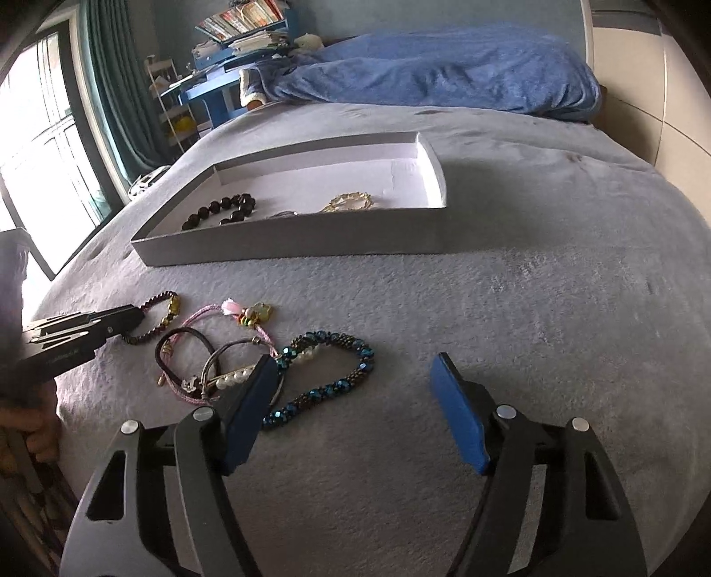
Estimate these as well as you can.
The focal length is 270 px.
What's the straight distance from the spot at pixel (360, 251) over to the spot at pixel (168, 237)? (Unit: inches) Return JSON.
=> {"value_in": 6.5}
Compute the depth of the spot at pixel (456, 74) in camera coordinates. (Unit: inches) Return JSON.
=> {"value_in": 26.4}
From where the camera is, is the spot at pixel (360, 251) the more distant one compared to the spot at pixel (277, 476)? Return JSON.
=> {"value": true}
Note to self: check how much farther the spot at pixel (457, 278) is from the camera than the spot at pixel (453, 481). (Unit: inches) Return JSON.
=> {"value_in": 3.1}
